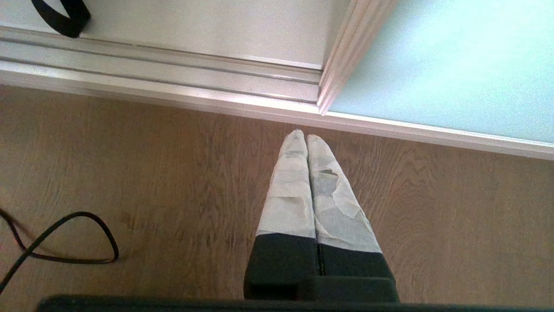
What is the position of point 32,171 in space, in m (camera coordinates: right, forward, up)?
(-0.527, 0.578, -0.026)

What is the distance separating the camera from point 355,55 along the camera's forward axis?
339mm

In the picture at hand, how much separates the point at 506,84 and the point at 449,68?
9.6 centimetres

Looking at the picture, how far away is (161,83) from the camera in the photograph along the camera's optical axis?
54.6cm

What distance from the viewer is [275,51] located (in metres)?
0.554

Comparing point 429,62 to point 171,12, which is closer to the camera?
point 429,62

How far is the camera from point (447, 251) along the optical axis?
0.589m

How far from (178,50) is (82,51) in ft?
0.627

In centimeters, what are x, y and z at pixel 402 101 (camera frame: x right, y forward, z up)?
(20.2, 45.8, 9.6)

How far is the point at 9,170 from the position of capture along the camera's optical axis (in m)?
0.577

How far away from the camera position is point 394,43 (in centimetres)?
31.0

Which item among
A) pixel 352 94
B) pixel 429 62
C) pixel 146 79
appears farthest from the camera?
pixel 146 79

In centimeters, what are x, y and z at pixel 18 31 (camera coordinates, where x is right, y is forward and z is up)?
(-52.6, 54.5, 25.7)

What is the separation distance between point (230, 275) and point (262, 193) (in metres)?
0.179

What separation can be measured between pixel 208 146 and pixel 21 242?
427 mm

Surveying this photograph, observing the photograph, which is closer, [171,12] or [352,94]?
[352,94]

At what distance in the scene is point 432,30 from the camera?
0.281 metres

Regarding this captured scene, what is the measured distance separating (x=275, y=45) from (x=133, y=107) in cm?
33.5

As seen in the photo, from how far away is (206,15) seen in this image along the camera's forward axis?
556mm

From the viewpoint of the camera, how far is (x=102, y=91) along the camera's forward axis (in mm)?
580

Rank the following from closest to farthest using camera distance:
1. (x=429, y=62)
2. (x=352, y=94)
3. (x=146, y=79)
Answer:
(x=429, y=62) → (x=352, y=94) → (x=146, y=79)

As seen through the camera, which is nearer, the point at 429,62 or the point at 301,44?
the point at 429,62

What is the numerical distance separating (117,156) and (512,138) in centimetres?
82.7
